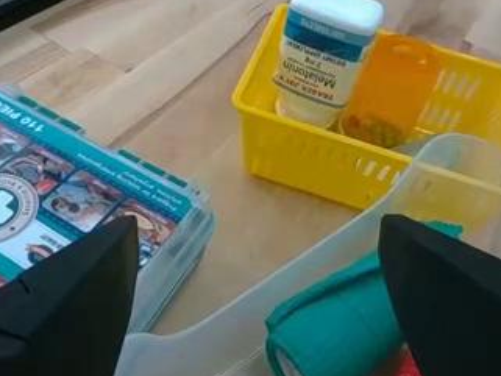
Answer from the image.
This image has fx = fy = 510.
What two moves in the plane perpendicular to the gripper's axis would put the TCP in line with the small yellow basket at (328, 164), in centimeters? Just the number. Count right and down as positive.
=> (4.7, 4.3)
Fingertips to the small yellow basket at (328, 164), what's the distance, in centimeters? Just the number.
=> 15.8
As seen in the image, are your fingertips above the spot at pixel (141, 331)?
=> Yes.
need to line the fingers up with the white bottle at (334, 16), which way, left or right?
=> right
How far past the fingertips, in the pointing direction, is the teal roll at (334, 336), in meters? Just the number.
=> 0.064
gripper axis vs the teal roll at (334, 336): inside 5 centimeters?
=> No.
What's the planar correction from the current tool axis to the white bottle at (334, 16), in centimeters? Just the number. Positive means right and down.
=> (5.1, -2.9)
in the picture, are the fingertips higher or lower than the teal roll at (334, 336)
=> Higher.
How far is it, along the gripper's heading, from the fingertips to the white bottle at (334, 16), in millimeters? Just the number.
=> 174
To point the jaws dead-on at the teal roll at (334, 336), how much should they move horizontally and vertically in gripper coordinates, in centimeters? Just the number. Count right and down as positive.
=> (3.6, 8.3)
